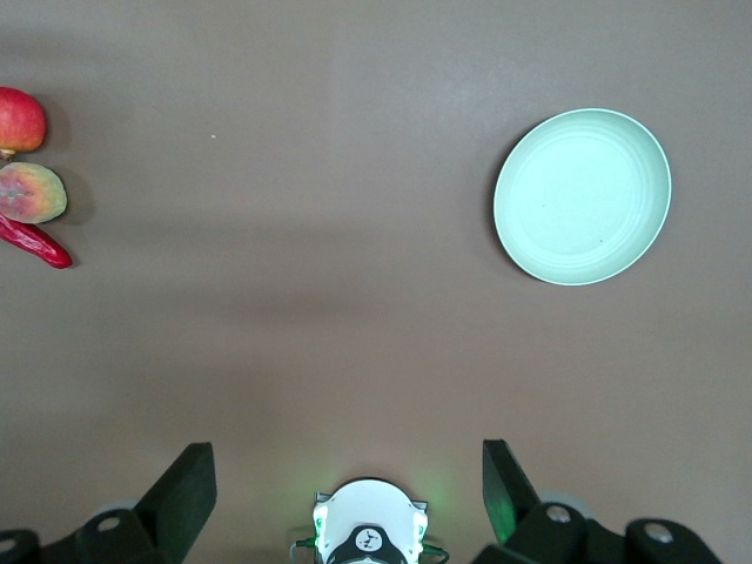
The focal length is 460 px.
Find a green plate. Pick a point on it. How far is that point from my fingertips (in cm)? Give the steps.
Where the fingertips would meet: at (349, 449), depth ≈ 16.4 cm
Green plate: at (583, 187), depth ≈ 59.2 cm
Forward = object depth − fingertip depth = 59.2 − 16.4 = 42.8 cm
Right of the fingertips ≈ 27.8 cm
Down from the fingertips ≈ -18.6 cm
Distance = √(forward² + right² + down²) = √(42.8² + 27.8² + (-18.6)²) = 54.3 cm
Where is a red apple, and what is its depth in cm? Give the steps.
Location: (21, 116)
Opposite edges: (22, 92), (22, 150)
Apparent size = 150 − 92 = 58 px
Actual size ≈ 7.0 cm
Depth = focal length × actual size ÷ apparent size = 460 × 7.0 ÷ 58 = 55.5 cm
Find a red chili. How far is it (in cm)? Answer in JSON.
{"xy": [25, 235], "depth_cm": 61.6}
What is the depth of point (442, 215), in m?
0.614
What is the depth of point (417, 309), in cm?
65.1
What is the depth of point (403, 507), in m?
0.721
